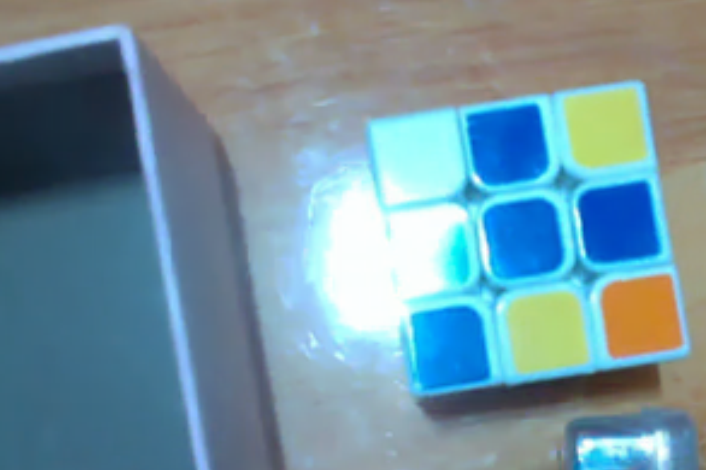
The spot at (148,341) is 0.0 centimeters above the tabletop.
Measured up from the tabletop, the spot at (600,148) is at 5.7 centimeters.
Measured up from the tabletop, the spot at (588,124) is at 5.7 centimeters.
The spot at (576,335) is 5.7 centimeters above the tabletop.
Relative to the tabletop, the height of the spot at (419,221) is 5.7 centimeters.
